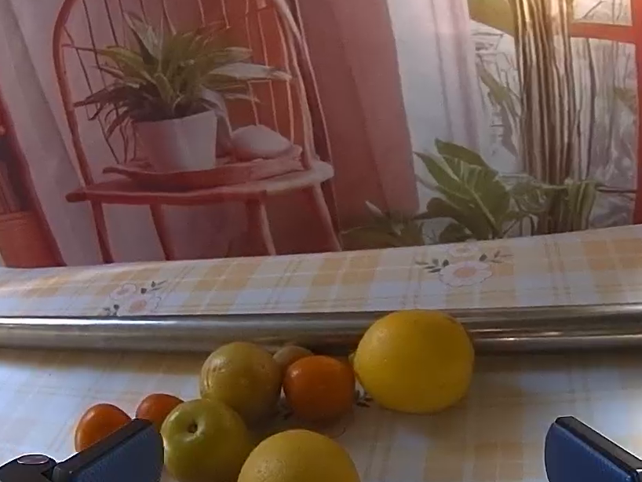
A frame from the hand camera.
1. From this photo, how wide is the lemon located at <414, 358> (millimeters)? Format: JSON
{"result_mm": 62}
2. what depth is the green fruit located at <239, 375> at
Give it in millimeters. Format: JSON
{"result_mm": 309}
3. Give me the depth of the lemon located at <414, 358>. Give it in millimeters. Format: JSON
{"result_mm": 288}
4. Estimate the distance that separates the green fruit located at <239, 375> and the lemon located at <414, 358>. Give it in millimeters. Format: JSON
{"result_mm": 94}
